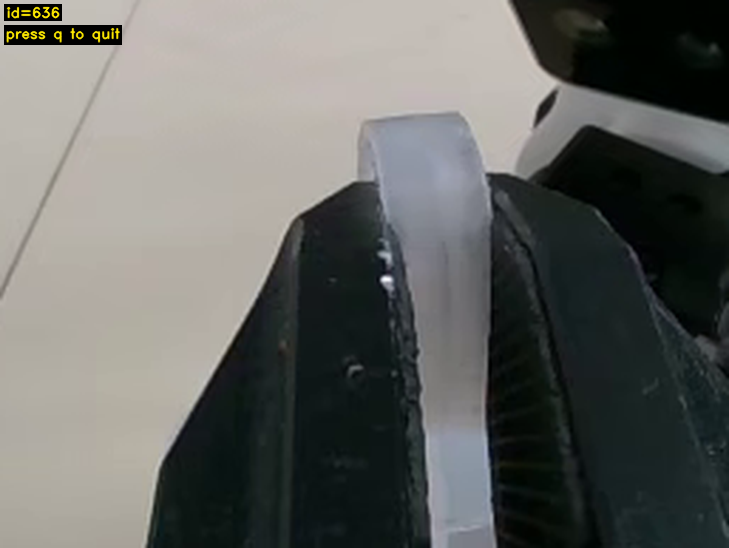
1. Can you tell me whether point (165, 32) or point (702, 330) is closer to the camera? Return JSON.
{"value": "point (702, 330)"}
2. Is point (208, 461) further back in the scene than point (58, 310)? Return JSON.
{"value": false}
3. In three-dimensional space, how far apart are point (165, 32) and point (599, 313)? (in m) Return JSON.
{"value_m": 0.481}
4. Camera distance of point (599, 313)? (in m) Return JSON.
{"value_m": 0.075}
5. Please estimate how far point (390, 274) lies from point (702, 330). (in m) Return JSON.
{"value_m": 0.121}
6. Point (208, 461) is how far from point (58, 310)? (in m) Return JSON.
{"value_m": 0.333}
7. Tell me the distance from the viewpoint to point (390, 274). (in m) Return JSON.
{"value_m": 0.080}
